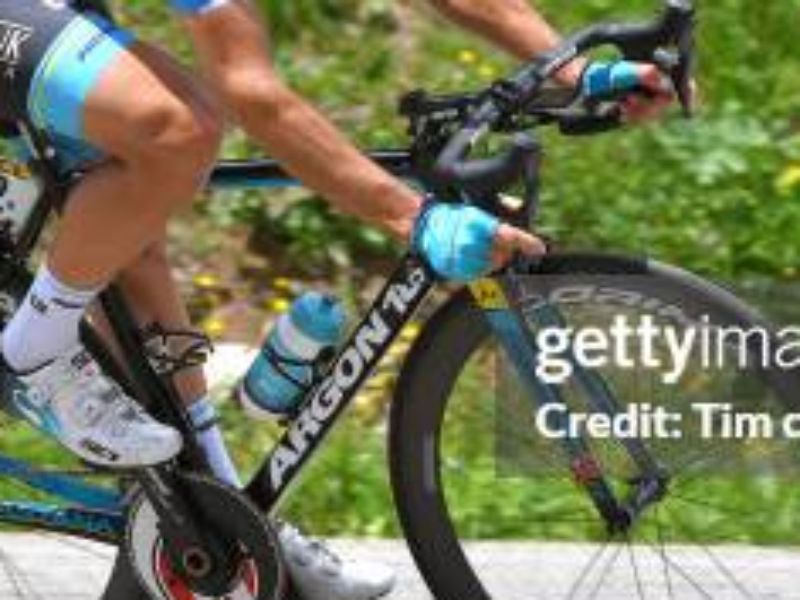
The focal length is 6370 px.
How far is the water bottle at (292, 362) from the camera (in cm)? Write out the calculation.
Edge pixels: (332, 292), (254, 412)
Real span ≈ 26.0 cm
Span in the image = √((332 - 254)² + (412 - 292)²) = 143 px
Distance = focal length × real span / span in the image = 6370 × 26.0 / 143 = 1158.2 cm
